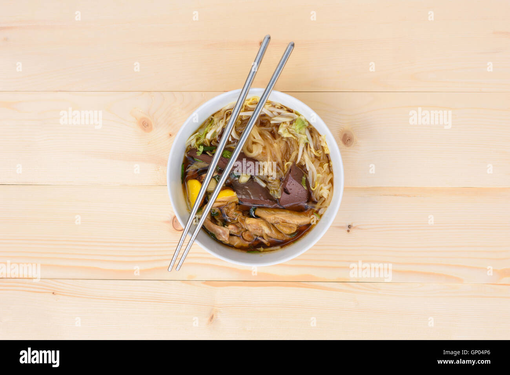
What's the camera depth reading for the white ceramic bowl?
41.9 centimetres
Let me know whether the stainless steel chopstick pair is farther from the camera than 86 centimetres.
nope
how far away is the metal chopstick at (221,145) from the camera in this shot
38.2 centimetres
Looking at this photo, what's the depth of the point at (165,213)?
47.2 centimetres
